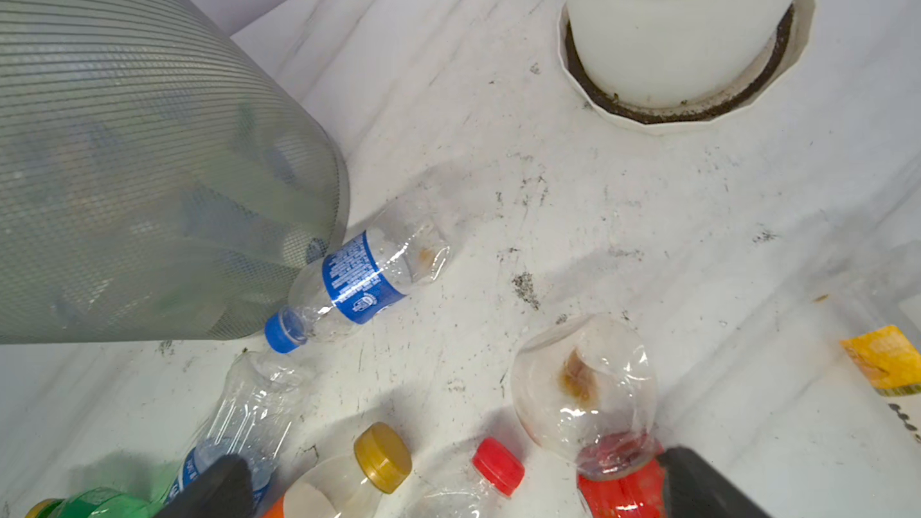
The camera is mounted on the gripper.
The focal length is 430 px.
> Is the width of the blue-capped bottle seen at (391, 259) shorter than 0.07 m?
yes
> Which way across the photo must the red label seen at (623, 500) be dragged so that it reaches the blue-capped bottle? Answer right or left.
left
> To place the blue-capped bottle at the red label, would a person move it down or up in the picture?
down
